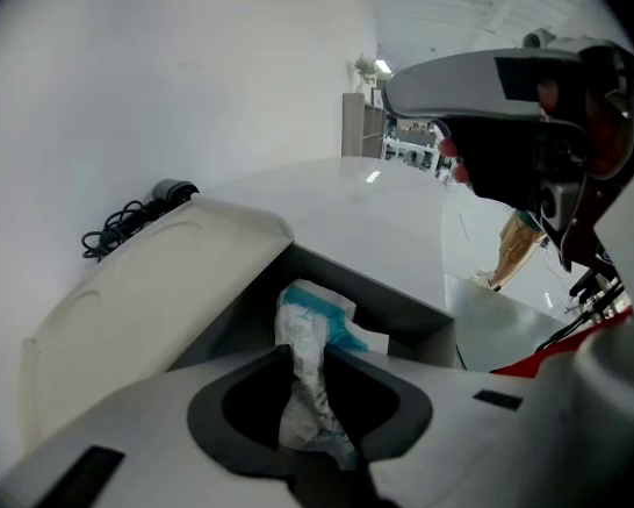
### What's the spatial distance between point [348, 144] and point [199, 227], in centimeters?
It's about 117.7cm.

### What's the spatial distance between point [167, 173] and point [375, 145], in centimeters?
It's about 171.2cm.

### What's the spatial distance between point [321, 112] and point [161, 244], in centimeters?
It's about 94.4cm.

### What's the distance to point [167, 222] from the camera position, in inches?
The camera is 5.8in from point [167, 222].

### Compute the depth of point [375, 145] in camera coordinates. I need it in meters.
About 1.495m from the camera.

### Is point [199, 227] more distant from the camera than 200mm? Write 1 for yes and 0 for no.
0

